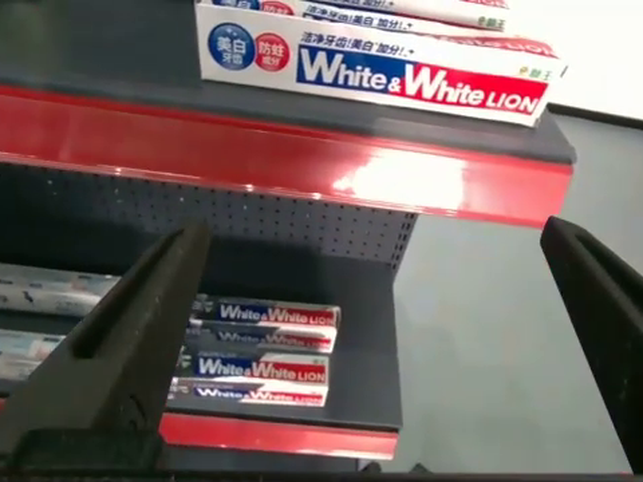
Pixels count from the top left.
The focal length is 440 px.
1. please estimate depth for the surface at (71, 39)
28.1cm
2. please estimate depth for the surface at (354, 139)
26.8cm
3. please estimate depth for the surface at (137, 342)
8.3cm
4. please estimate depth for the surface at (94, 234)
72.2cm
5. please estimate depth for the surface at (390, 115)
28.4cm
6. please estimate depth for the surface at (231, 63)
26.8cm
